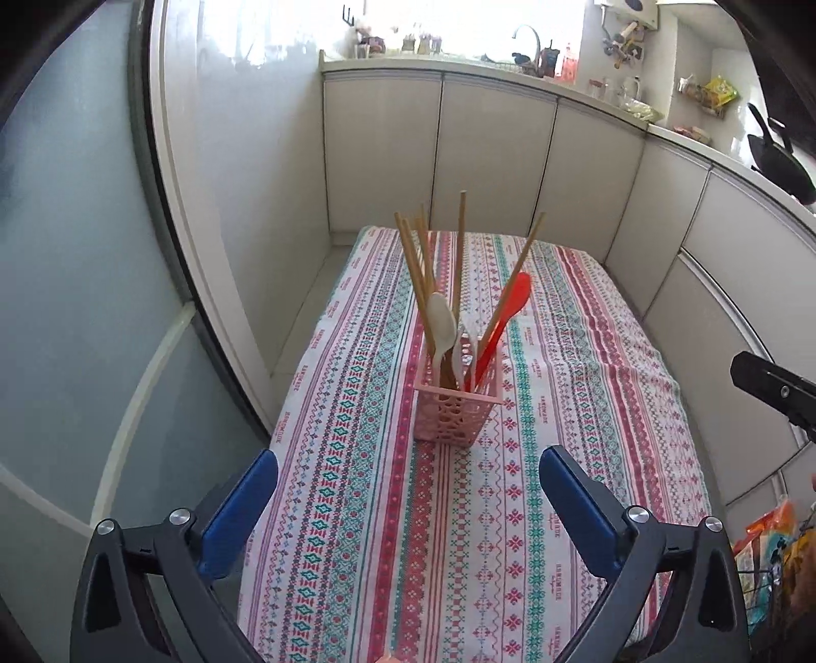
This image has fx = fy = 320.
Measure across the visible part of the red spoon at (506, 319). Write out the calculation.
Actual size ≈ 12.4 cm
Edges: (476, 386), (528, 274)
Apparent size = √((528 - 476)² + (386 - 274)²) = 123 px
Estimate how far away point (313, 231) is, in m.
1.002
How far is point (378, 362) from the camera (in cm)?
40.9
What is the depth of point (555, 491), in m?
0.090
